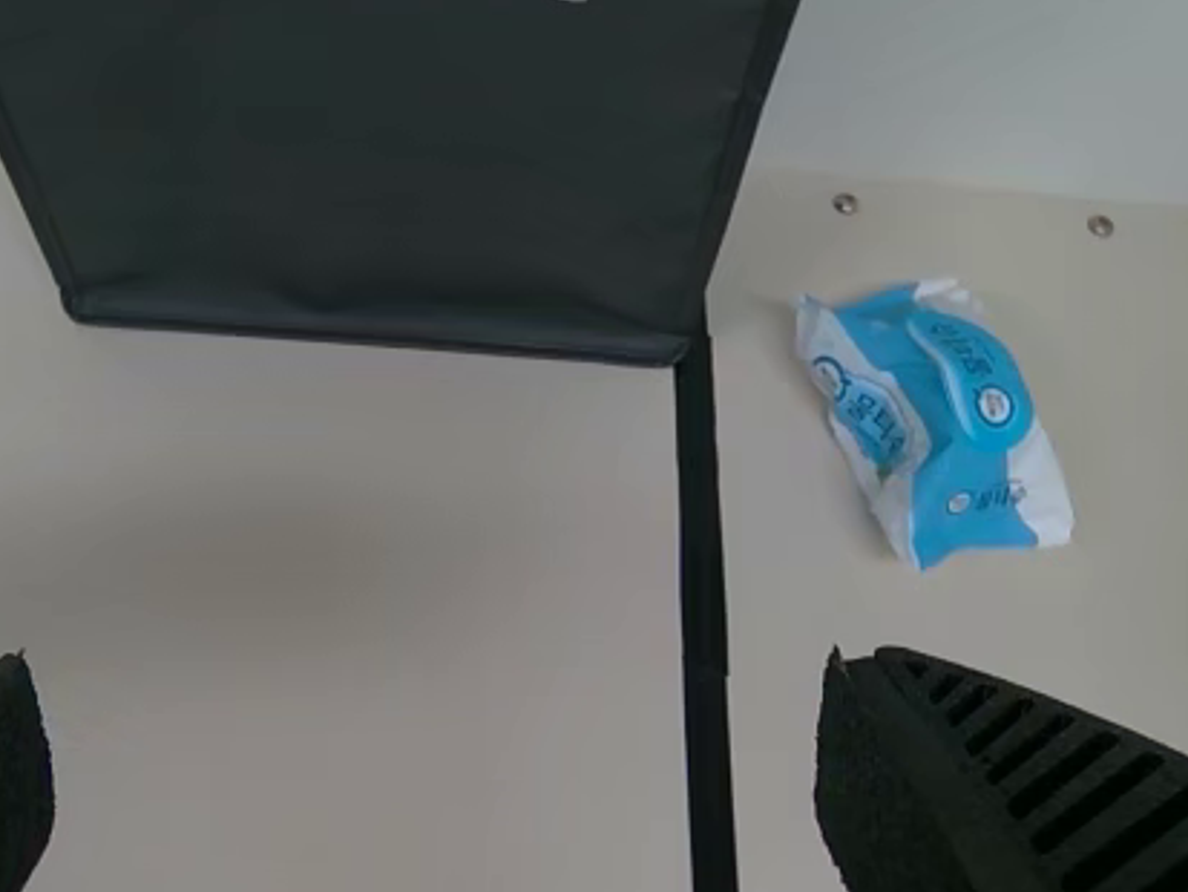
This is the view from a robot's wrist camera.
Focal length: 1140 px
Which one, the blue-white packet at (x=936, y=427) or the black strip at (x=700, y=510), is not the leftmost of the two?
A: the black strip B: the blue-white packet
B

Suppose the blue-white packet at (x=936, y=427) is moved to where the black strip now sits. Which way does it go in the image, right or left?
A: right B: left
B

